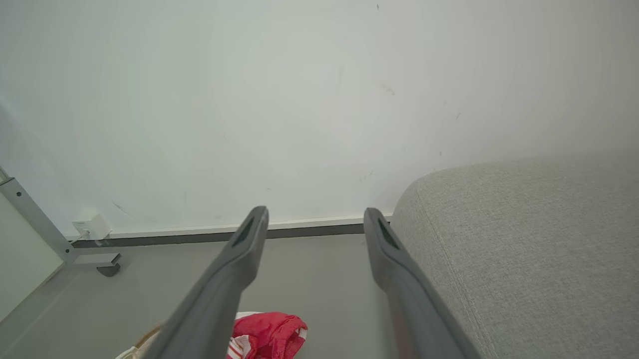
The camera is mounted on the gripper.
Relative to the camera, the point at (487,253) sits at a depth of 254 millimeters.
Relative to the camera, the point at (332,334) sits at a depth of 555 millimeters.
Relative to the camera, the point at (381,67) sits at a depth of 538 millimeters.
